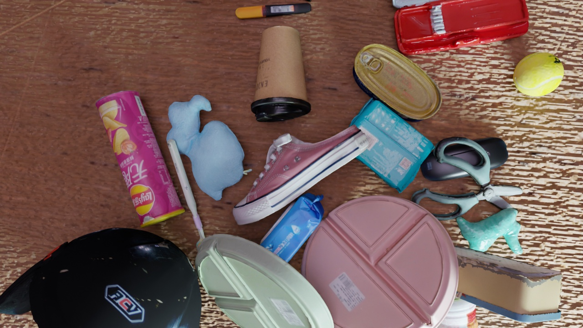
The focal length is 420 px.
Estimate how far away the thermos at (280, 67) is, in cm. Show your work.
Edges: (268, 27), (282, 120)
Actual size across the line of sight: about 14.6 cm
Size in the image = sqrt((282 - 268)^2 + (120 - 27)^2) = 94 px
Distance = focal length * actual size / size in the image = 420 * 14.6 / 94 = 65.2 cm
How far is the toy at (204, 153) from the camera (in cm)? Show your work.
Edges: (174, 101), (232, 185)
Actual size across the line of sight: about 16.3 cm
Size in the image = sqrt((232 - 174)^2 + (185 - 101)^2) = 102 px
Distance = focal length * actual size / size in the image = 420 * 16.3 / 102 = 67.1 cm
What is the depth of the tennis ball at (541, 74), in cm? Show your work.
Edges: (513, 74), (563, 74)
Actual size across the line of sight: about 7.6 cm
Size in the image = 563 - 513 = 50 px
Distance = focal length * actual size / size in the image = 420 * 7.6 / 50 = 63.8 cm
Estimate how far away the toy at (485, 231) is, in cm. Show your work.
Edges: (458, 226), (520, 226)
Actual size across the line of sight: about 9.5 cm
Size in the image = 520 - 458 = 62 px
Distance = focal length * actual size / size in the image = 420 * 9.5 / 62 = 64.4 cm
